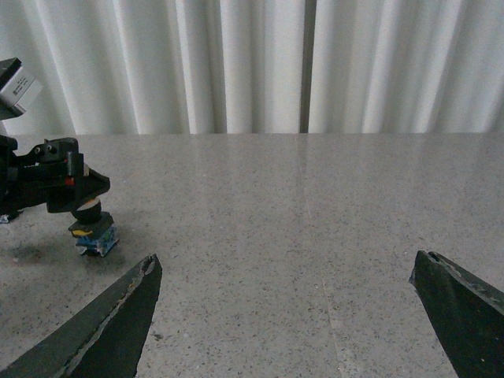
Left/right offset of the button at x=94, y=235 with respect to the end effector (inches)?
Left 6.8 inches

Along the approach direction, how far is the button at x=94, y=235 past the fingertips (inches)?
7.3 inches

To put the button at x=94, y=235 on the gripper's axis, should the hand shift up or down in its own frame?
Down

